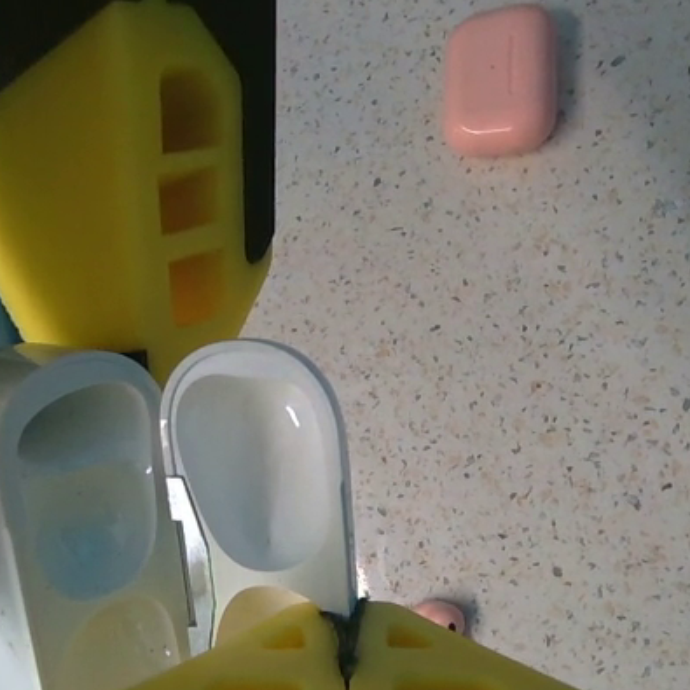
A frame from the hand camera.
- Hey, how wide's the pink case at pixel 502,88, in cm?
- About 4.2cm.
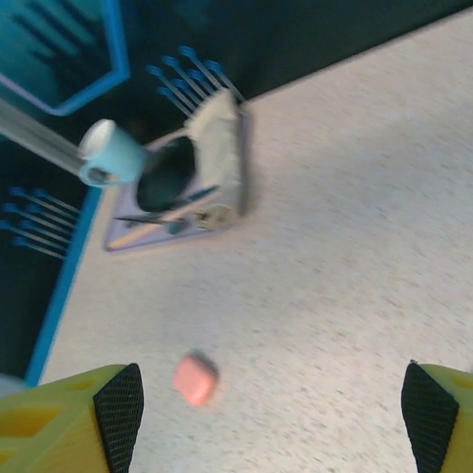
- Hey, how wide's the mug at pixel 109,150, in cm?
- About 11.5cm.
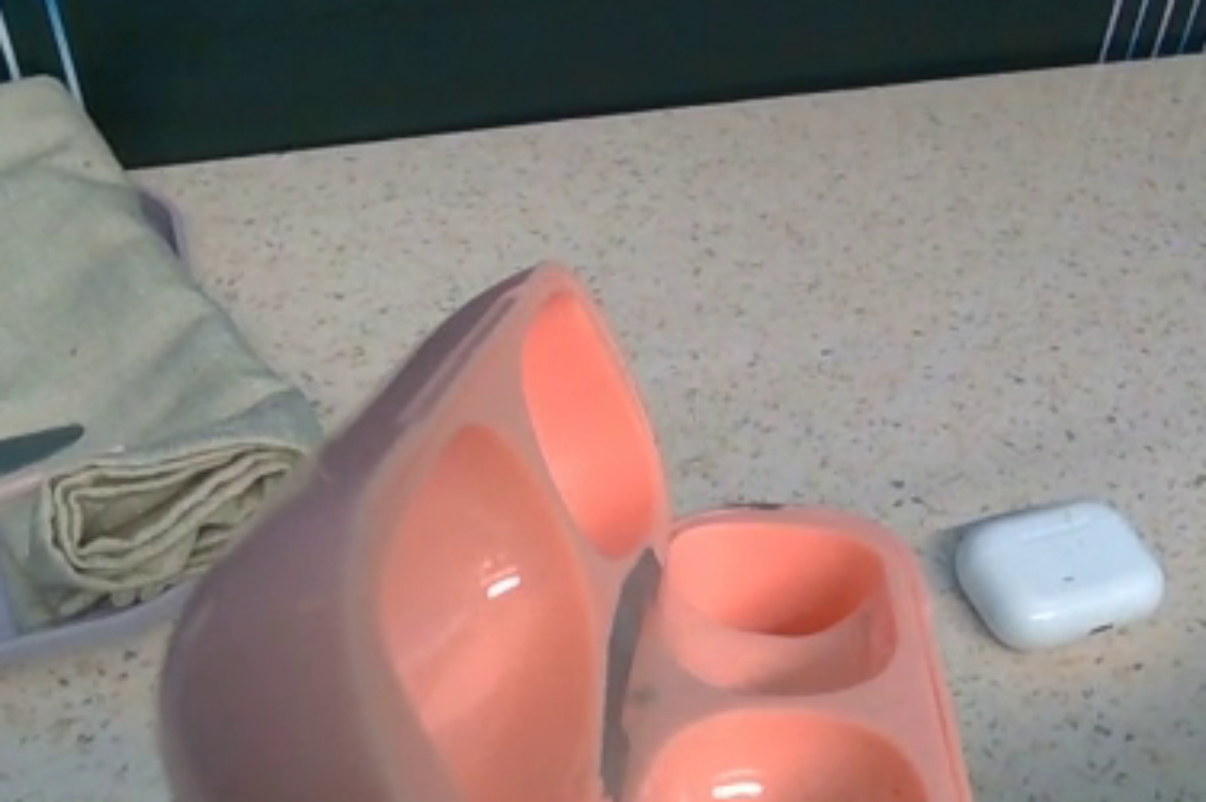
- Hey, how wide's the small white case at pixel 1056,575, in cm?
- About 5.8cm.
